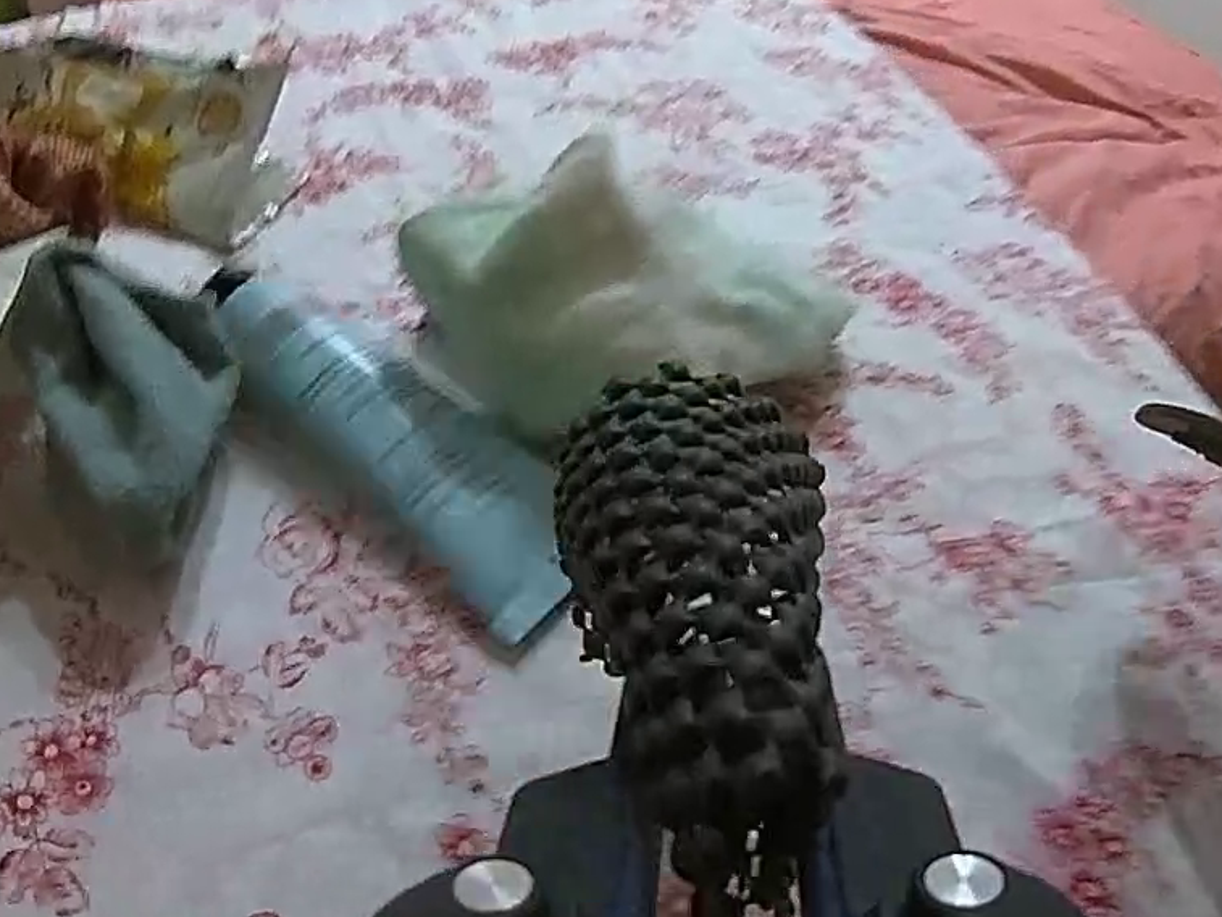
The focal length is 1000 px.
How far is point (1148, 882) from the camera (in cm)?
16.8
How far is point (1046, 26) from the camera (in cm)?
127.5
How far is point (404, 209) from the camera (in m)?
0.27
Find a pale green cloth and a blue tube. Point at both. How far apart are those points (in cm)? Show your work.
Pale green cloth: at (607, 276), depth ≈ 19.7 cm
Blue tube: at (397, 438), depth ≈ 19.4 cm
Gap across the image ≈ 5.4 cm
Depth gap = 19.7 - 19.4 = 0.3 cm
Straight-line distance = √(gap across the image² + depth gap²) = √(5.4² + 0.3²) = 5.4 cm
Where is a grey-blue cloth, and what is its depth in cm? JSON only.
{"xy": [121, 389], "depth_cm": 16.6}
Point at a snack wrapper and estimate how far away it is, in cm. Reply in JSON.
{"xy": [139, 105], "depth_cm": 25.1}
